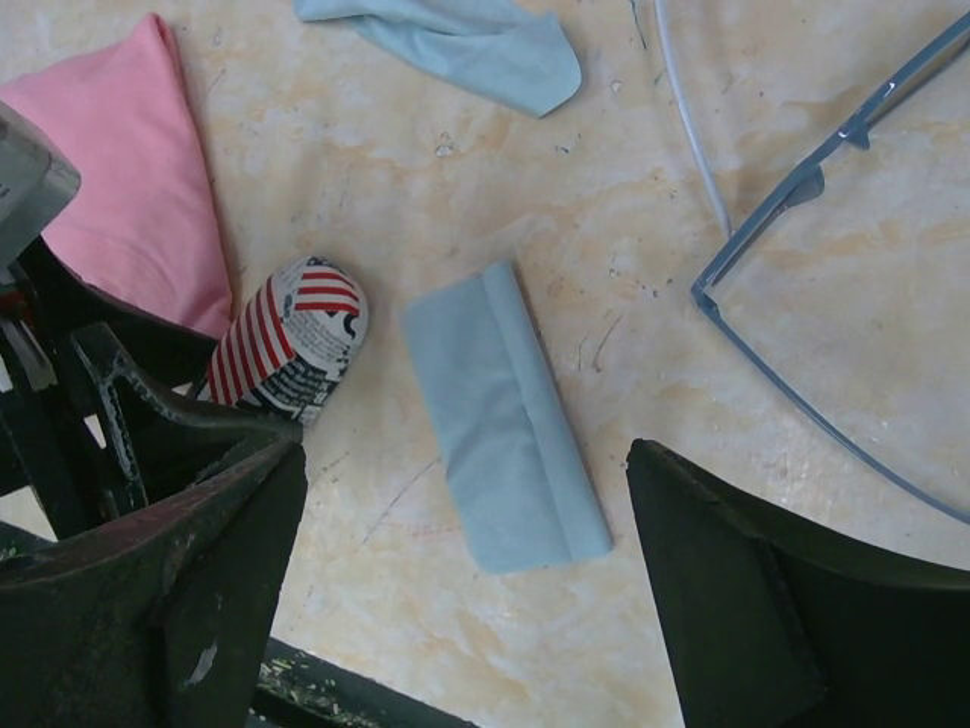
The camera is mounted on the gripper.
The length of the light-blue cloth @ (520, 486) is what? 13.6 cm
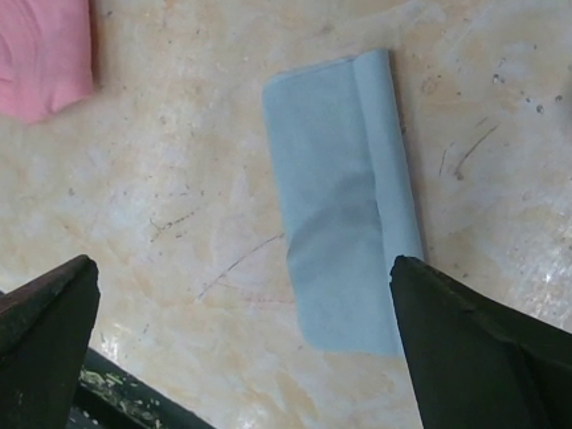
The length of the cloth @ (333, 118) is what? 13.6 cm
